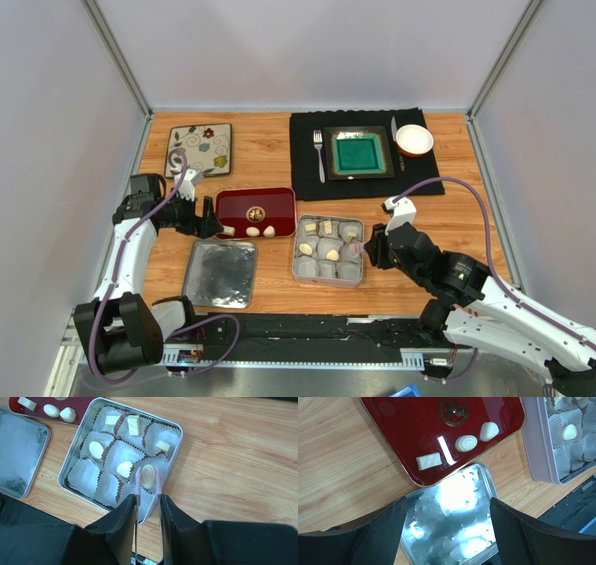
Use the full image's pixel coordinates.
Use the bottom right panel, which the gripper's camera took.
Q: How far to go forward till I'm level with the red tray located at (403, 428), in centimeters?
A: 12.2 cm
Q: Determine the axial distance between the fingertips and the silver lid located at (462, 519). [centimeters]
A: 4.5 cm
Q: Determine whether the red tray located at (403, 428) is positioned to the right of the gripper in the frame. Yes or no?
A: no
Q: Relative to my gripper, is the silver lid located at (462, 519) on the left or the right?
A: right
